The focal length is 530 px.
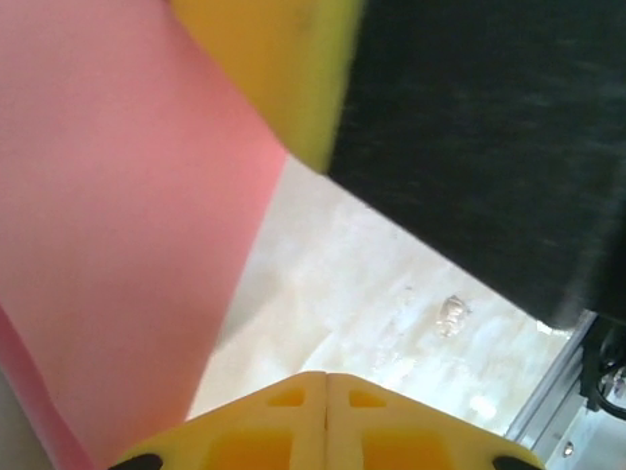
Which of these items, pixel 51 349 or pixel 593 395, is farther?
pixel 593 395

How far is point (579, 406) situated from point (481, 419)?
14.0 cm

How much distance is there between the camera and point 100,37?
0.236 ft

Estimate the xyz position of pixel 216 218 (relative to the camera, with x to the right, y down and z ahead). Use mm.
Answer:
(-17, -3, 95)

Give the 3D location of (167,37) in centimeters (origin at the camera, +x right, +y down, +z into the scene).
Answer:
(-2.2, -3.0, 7.9)

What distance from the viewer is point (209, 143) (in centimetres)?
8.9

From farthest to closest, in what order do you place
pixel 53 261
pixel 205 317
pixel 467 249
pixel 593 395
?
pixel 593 395 > pixel 205 317 > pixel 53 261 > pixel 467 249

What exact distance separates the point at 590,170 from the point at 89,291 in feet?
0.233

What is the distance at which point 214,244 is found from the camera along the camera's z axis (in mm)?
97

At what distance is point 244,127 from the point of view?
0.093 metres

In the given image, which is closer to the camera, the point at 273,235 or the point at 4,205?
the point at 4,205

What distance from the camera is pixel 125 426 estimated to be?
96mm

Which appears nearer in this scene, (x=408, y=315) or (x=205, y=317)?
(x=205, y=317)

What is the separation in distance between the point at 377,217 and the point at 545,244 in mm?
78

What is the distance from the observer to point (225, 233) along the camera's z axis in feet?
0.321

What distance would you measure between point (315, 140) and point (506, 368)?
19.7 cm

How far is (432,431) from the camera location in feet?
0.234

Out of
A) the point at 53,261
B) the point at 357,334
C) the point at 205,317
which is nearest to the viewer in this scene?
the point at 53,261

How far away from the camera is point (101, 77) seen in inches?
2.91

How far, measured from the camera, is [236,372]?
111mm

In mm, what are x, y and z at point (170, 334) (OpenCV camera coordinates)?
(-25, 18, 96)

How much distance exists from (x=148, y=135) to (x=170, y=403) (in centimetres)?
5.1

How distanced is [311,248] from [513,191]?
70 millimetres
